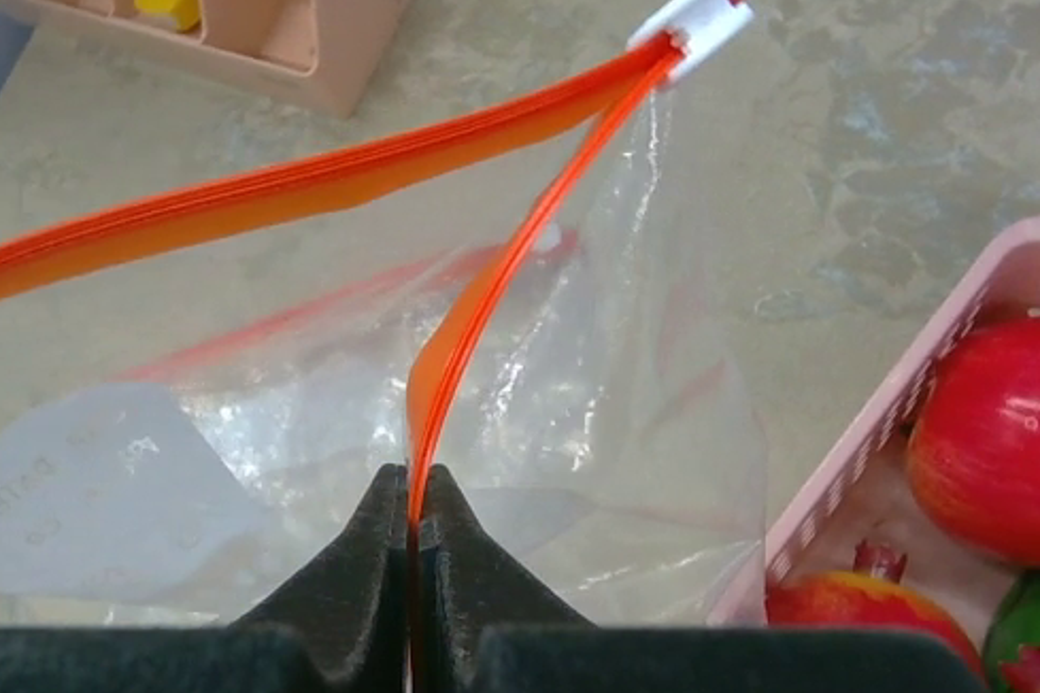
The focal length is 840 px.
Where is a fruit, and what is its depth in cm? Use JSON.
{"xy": [998, 436], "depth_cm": 24.1}
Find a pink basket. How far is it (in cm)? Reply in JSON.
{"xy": [1032, 271], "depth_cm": 25.3}
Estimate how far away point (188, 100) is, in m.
0.509
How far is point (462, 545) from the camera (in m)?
0.103
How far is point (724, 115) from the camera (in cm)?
37.7
